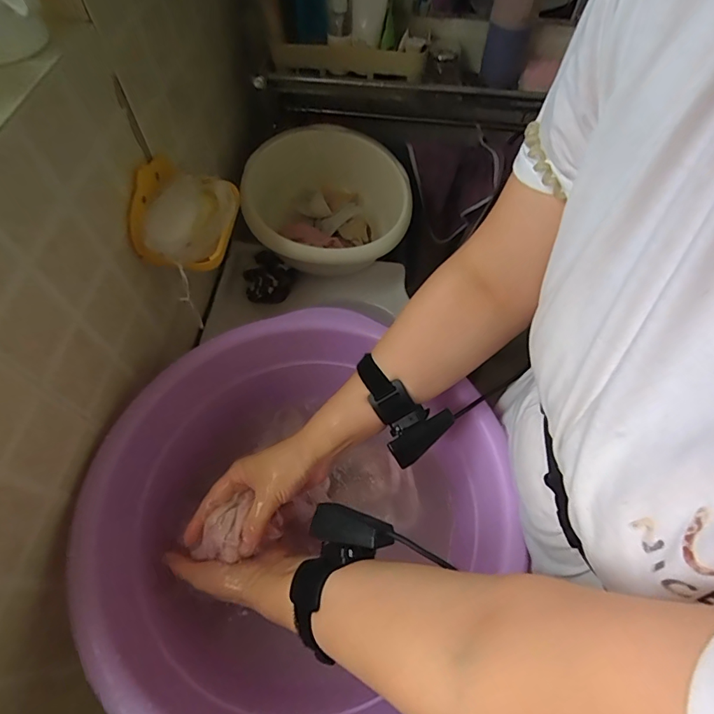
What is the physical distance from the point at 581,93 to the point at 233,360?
425mm

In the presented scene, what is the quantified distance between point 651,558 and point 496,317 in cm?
21.7

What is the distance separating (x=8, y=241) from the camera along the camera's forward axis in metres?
0.34

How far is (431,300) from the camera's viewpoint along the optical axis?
39.3 centimetres

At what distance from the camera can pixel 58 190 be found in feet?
1.27

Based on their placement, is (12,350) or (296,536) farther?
(296,536)

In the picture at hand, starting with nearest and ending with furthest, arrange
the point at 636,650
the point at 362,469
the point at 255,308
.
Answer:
the point at 636,650, the point at 362,469, the point at 255,308

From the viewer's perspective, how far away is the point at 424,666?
24.9 cm

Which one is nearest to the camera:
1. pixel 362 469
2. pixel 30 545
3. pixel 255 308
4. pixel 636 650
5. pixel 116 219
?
pixel 636 650

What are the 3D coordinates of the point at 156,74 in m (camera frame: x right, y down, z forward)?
(-0.245, -0.346, 0.537)

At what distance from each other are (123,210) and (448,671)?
50.5 cm

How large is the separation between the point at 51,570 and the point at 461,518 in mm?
410

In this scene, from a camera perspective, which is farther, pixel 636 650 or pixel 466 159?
pixel 466 159

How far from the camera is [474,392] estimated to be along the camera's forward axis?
461mm

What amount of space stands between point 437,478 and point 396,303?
348mm

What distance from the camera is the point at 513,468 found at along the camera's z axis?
404 millimetres

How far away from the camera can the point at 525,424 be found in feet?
1.32

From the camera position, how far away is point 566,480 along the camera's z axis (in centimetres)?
29.0

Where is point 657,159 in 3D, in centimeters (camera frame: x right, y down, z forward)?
(13.8, -9.1, 20.2)

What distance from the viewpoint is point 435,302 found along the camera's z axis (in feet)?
1.27

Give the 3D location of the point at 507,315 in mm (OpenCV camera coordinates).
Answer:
(132, -36, 386)

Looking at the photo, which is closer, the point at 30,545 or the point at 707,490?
the point at 707,490

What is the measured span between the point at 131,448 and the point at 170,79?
471mm
